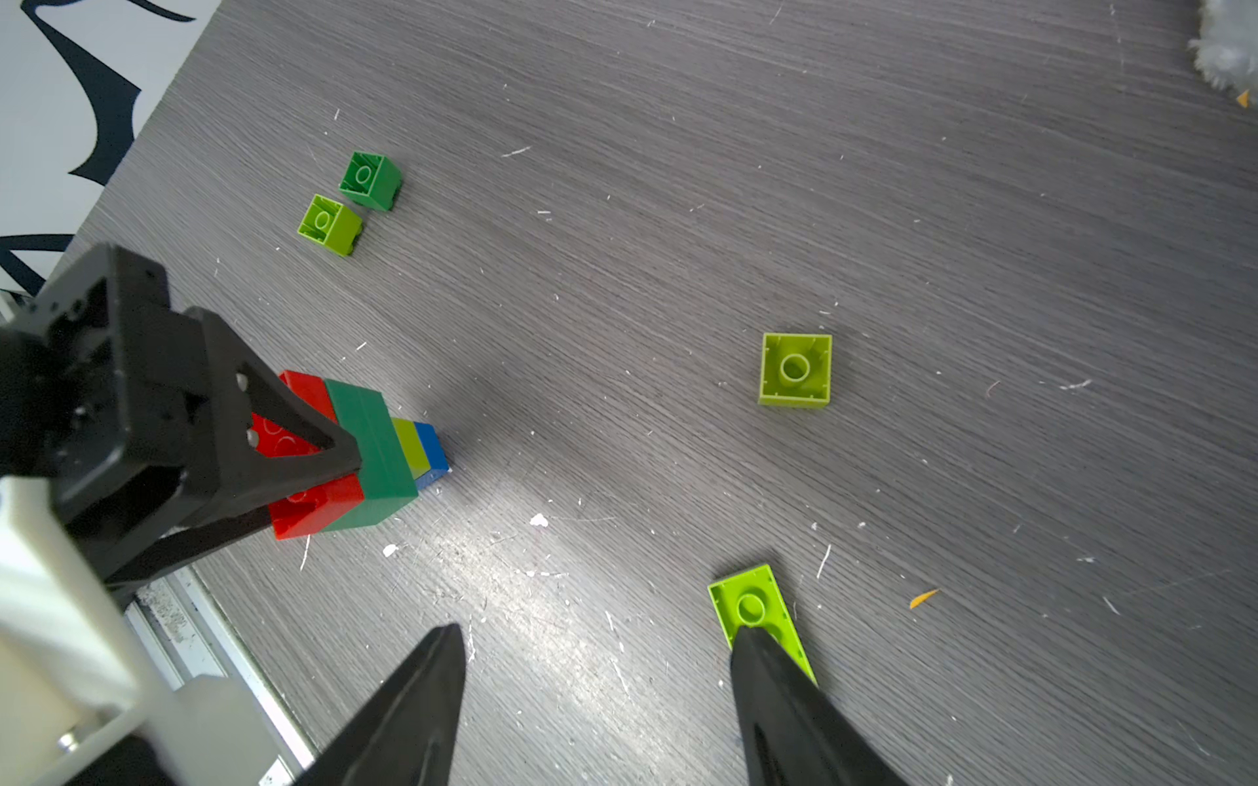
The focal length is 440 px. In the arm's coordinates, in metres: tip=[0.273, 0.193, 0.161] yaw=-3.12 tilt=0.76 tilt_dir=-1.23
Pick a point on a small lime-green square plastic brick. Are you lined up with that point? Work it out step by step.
Small lime-green square plastic brick: at (793, 355)
Going straight down, the gripper lands at: (693, 570)
Error right in the image: about 0.057 m
Error up in the image: about 0.099 m
Image right, in the arm's axes = (cos(yaw), sin(yaw)) = (cos(-3.12), sin(-3.12)) = (-1.000, -0.022)
Image up, in the arm's axes = (-sin(yaw), cos(yaw)) = (0.022, -1.000)
Move = error right * image right + error up * image up = 0.057 * (-1.000, -0.022) + 0.099 * (0.022, -1.000) = (-0.055, -0.100) m
Goal = tip + move = (0.273, 0.193) + (-0.055, -0.100) = (0.218, 0.093) m
Distance to move = sqrt((-0.055)^2 + (-0.100)^2) = 0.114 m
Lined up (within 0.02 m)? 0.114 >= 0.02, so no
